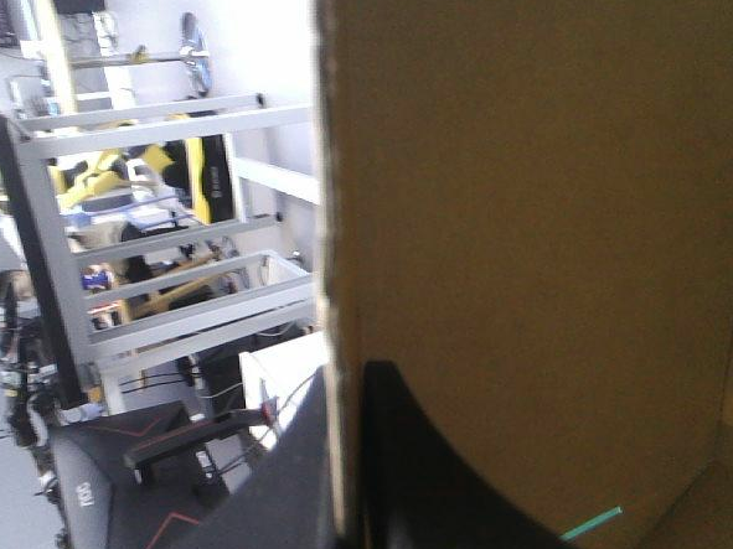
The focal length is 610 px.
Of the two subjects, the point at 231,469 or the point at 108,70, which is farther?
the point at 108,70

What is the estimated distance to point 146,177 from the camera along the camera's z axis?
4.93 m

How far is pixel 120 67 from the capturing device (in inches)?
171.46

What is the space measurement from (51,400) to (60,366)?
1.407 ft

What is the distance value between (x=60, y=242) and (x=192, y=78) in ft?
5.74

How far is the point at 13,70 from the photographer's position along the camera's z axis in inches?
178.09

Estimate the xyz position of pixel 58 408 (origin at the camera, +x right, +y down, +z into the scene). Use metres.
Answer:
(-1.288, 0.560, 2.590)

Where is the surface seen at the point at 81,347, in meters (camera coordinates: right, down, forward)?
(-1.080, 0.276, 2.330)

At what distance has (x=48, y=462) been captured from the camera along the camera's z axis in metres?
2.66

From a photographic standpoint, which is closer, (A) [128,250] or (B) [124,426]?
(B) [124,426]

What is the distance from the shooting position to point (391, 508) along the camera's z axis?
73 mm

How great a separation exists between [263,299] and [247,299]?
10.3cm

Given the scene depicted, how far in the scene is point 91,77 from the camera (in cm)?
450.4

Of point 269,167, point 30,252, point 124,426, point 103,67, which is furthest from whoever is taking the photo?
point 103,67

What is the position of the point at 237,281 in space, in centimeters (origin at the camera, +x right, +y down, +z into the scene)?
(-88.1, 5.0, 417.1)

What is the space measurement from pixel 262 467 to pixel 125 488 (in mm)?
2263

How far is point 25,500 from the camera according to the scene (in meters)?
3.74

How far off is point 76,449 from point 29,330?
718 millimetres

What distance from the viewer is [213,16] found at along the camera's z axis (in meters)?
3.01

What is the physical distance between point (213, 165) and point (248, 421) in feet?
6.71

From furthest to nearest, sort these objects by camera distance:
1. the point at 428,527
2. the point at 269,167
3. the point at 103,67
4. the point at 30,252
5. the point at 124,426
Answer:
1. the point at 103,67
2. the point at 269,167
3. the point at 124,426
4. the point at 30,252
5. the point at 428,527

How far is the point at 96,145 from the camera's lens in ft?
6.55

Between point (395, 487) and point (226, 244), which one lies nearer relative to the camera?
point (395, 487)
